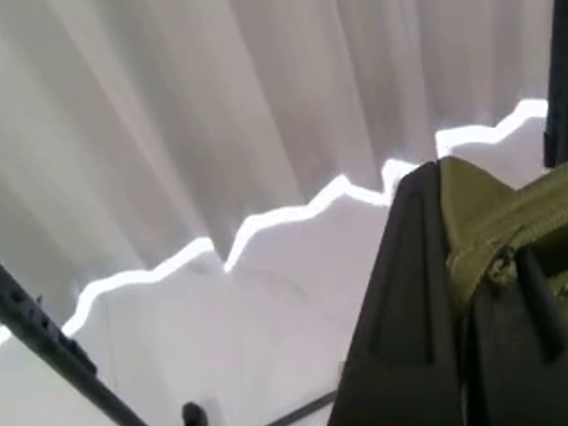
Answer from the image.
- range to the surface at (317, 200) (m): 1.57
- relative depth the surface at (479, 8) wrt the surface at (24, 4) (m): 0.25
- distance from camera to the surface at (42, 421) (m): 1.35
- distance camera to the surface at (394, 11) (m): 1.28
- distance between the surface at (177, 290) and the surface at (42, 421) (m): 0.39
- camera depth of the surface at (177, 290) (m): 1.51
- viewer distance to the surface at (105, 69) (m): 1.21
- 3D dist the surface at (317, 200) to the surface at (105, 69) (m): 0.62
